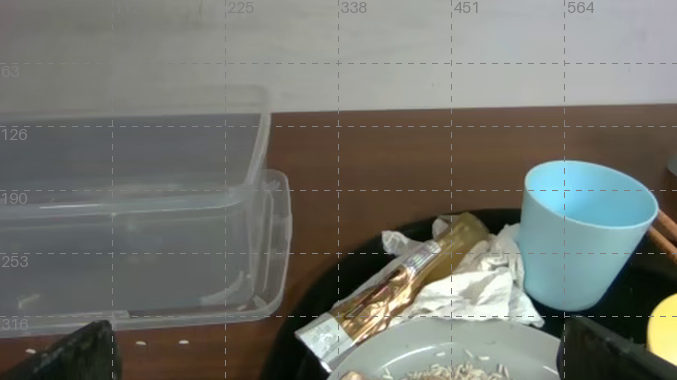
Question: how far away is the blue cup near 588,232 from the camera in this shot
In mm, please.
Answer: 262

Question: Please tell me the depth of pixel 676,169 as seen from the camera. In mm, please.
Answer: 471

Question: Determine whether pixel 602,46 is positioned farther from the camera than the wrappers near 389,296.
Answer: yes

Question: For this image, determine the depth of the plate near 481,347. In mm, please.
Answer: 274

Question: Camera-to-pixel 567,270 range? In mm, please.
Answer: 288

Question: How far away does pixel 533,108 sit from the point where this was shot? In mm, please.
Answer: 628

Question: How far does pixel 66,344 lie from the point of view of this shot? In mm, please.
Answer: 80

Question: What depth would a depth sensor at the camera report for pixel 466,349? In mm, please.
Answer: 273

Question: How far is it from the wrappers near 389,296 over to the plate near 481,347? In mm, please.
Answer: 63

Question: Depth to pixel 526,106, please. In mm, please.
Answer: 633

